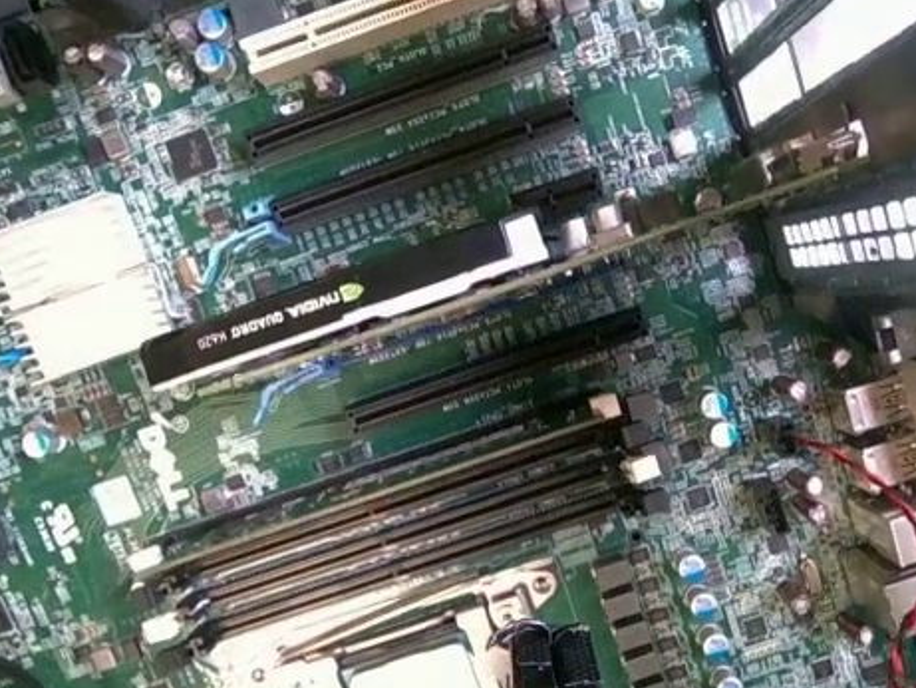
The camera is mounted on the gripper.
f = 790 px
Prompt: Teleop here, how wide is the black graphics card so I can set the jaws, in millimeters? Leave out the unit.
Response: 11

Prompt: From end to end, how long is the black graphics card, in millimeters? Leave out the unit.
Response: 87

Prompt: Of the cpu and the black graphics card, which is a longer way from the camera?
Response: cpu

